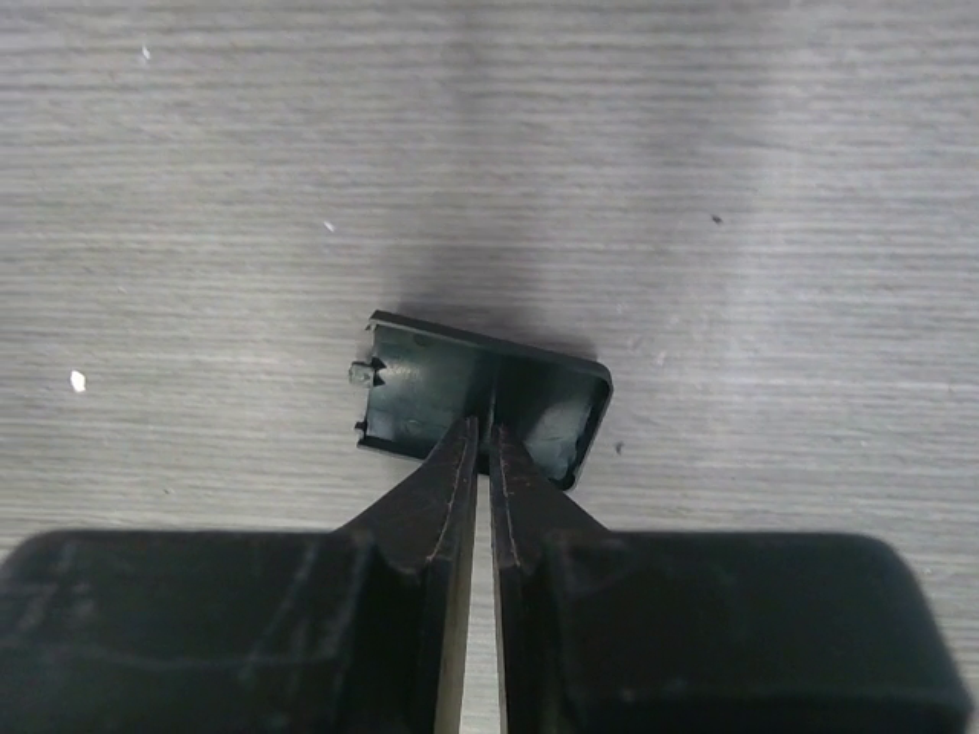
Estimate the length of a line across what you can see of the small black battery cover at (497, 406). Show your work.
Physical size: about 6.2 cm
Endpoints: (350, 373), (597, 429)
Size in pixels = sqrt((597 - 350)^2 + (429 - 373)^2) = 253 px
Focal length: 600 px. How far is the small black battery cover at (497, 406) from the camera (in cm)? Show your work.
Distance = focal length * physical size / size in pixels = 600 * 6.2 / 253 = 14.7 cm
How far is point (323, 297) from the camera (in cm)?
14.4
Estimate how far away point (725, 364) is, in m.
0.142
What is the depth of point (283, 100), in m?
0.130
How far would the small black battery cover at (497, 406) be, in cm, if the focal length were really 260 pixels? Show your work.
Distance = focal length * physical size / size in pixels = 260 * 6.2 / 253 = 6.4 cm
